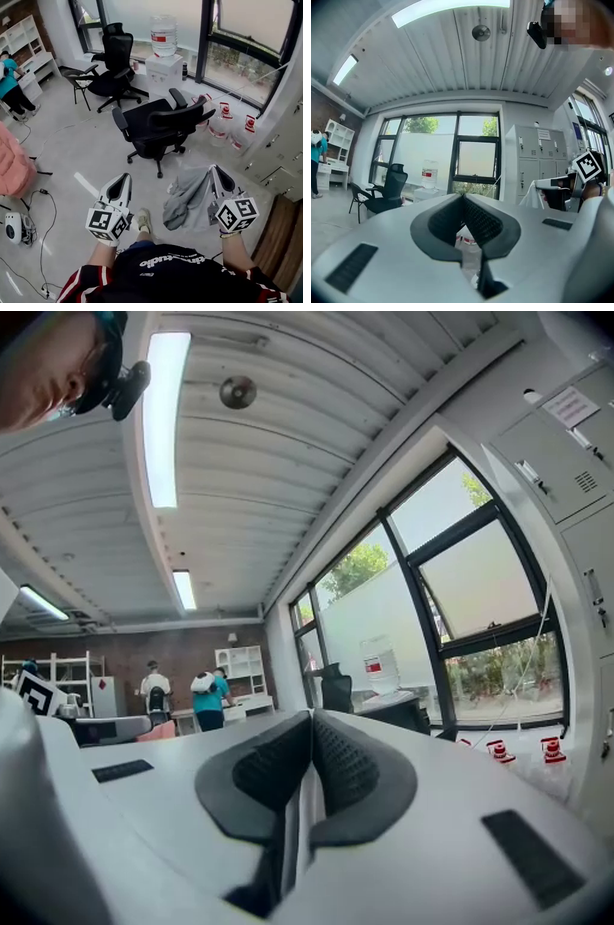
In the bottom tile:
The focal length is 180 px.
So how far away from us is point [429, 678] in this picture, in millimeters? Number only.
1532
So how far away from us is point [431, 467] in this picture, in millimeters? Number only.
1242
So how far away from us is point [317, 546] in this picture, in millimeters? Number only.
2481
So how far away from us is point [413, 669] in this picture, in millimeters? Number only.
1705
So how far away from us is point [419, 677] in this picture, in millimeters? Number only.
1639
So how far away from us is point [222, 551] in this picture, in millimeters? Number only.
2476
